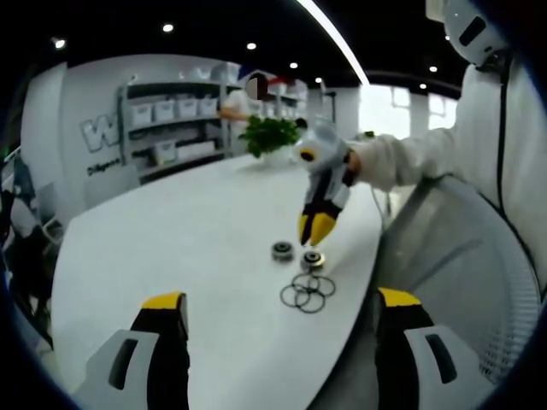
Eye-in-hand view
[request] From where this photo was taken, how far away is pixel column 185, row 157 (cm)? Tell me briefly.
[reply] Its depth is about 227.2 cm.
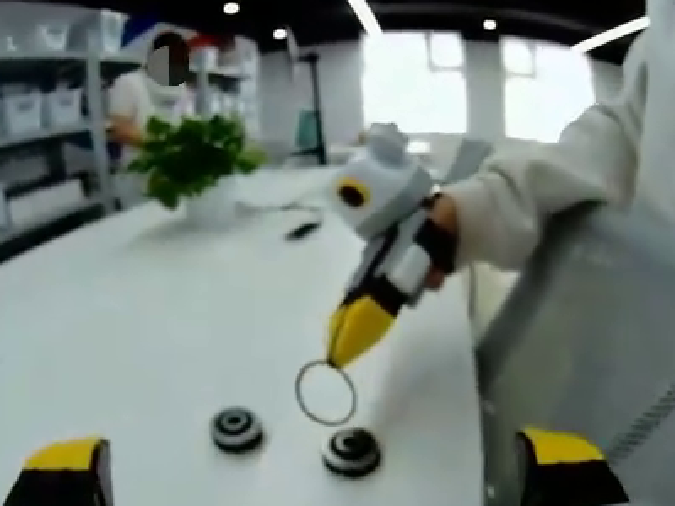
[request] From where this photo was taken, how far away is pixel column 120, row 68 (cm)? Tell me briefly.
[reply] Its depth is about 221.5 cm.
